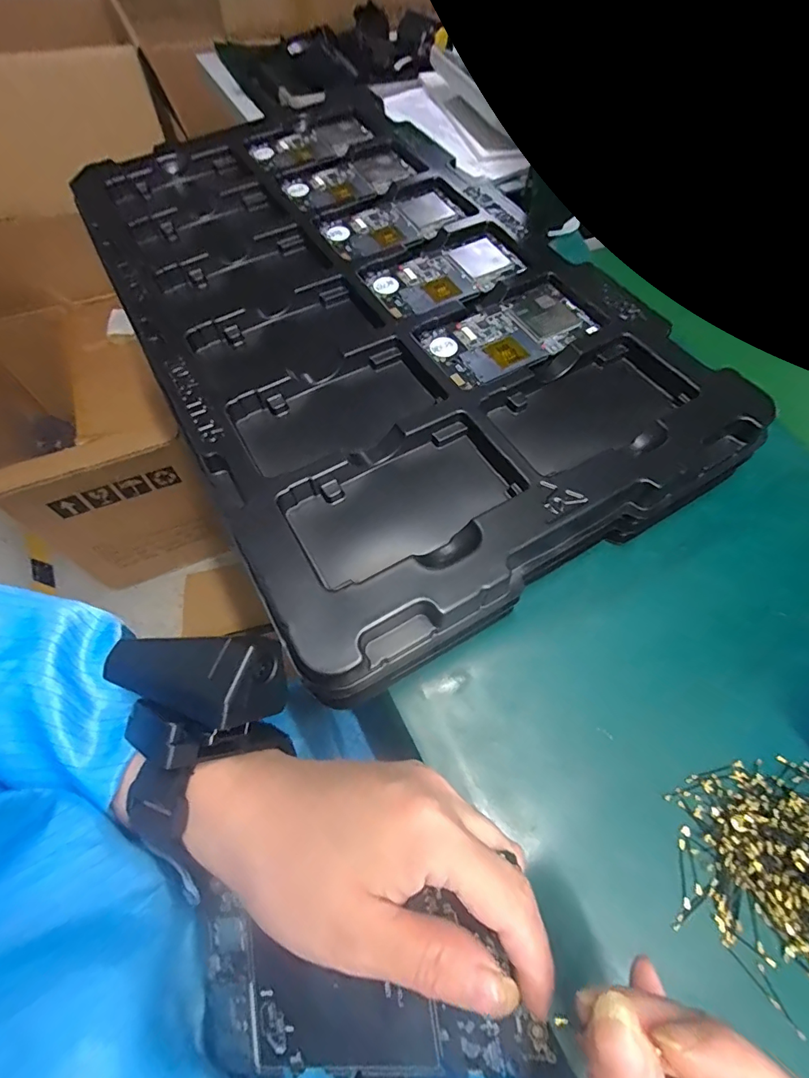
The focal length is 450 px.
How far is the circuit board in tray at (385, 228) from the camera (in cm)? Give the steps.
Endpoints: (333, 247), (457, 204)
Actual span ~ 11.8 cm
Span in pixels = sqrt((457 - 333)**2 + (247 - 204)**2) = 131 px
Distance from the camera = focal length * actual span / span in pixels = 450 * 11.8 / 131 = 40.5 cm
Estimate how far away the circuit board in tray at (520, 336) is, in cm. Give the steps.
Endpoints: (441, 368), (584, 311)
Actual span ~ 11.5 cm
Span in pixels = sqrt((584 - 441)**2 + (368 - 311)**2) = 154 px
Distance from the camera = focal length * actual span / span in pixels = 450 * 11.5 / 154 = 33.6 cm
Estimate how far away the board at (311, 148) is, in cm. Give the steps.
Endpoints: (252, 158), (371, 131)
Actual span ~ 12.7 cm
Span in pixels = sqrt((371 - 252)**2 + (158 - 131)**2) = 122 px
Distance from the camera = focal length * actual span / span in pixels = 450 * 12.7 / 122 = 46.8 cm
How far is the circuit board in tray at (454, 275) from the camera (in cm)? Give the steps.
Endpoints: (377, 298), (515, 254)
Actual span ~ 11.9 cm
Span in pixels = sqrt((515 - 377)**2 + (298 - 254)**2) = 145 px
Distance from the camera = focal length * actual span / span in pixels = 450 * 11.9 / 145 = 36.9 cm
